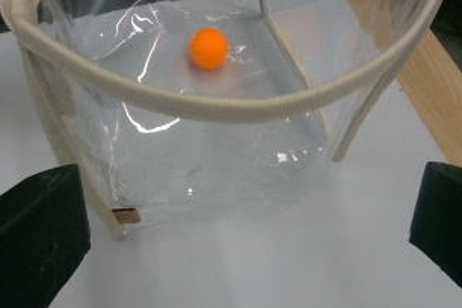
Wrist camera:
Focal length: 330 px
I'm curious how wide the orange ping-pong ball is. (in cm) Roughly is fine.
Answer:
4 centimeters
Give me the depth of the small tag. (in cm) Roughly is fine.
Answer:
25 centimeters
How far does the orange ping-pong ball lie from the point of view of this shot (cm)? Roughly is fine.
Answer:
34 centimeters
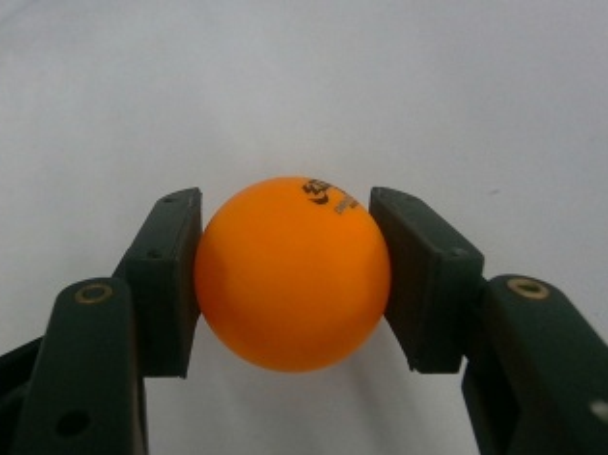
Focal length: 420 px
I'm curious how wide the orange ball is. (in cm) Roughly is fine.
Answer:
4 centimeters
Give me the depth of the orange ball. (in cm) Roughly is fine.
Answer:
8 centimeters
